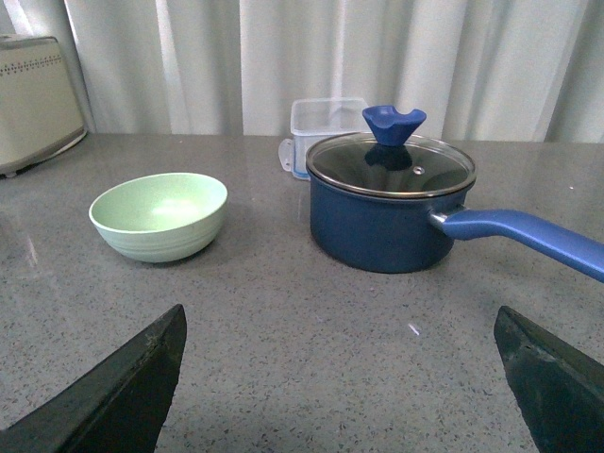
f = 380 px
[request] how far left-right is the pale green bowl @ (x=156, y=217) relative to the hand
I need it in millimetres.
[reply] left: 176 mm
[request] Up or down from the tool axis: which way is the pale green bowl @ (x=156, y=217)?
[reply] down
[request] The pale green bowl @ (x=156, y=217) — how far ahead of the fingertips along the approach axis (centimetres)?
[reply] 30 cm
